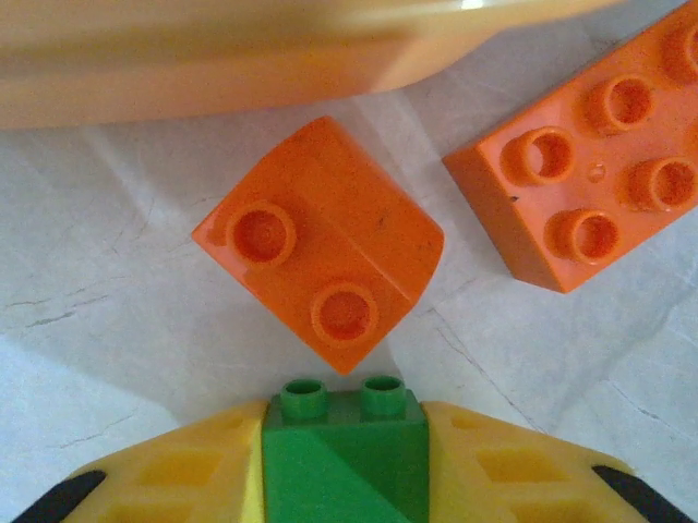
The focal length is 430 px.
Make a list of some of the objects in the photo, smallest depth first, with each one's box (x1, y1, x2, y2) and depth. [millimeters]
orange curved toy brick: [193, 118, 444, 374], 62 mm
orange curved toy brick: [444, 0, 698, 292], 73 mm

